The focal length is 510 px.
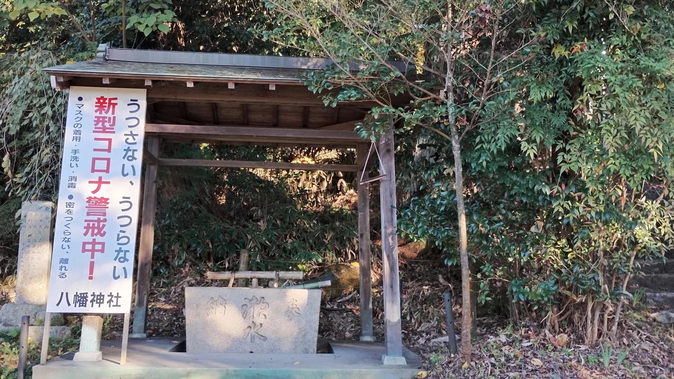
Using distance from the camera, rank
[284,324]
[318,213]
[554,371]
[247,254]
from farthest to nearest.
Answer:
[318,213] > [247,254] > [284,324] > [554,371]

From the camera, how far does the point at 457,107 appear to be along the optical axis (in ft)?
17.7

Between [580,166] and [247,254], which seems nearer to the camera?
[580,166]

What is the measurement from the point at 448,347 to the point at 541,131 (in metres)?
2.92

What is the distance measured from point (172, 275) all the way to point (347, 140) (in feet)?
15.4

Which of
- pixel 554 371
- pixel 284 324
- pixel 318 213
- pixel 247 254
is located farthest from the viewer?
pixel 318 213

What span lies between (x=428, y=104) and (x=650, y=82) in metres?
2.17

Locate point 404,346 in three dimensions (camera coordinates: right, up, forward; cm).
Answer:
(90, -209, 678)

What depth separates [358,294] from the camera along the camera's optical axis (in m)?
9.28

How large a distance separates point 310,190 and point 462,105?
505cm

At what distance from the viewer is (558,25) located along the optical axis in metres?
5.50

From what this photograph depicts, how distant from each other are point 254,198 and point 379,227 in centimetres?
270

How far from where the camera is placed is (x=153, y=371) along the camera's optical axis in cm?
511

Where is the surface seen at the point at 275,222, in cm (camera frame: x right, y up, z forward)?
(-119, -63, 985)

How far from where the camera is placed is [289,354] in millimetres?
6010

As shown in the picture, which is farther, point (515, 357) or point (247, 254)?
point (247, 254)

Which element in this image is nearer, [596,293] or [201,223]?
[596,293]

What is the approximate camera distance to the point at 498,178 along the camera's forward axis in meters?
5.70

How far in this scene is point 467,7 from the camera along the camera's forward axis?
17.1ft

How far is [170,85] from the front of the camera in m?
5.71

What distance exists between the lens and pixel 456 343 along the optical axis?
564 centimetres

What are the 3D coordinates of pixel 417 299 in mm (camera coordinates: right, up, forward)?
(1304, -1792, 8308)

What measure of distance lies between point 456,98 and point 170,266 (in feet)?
20.4
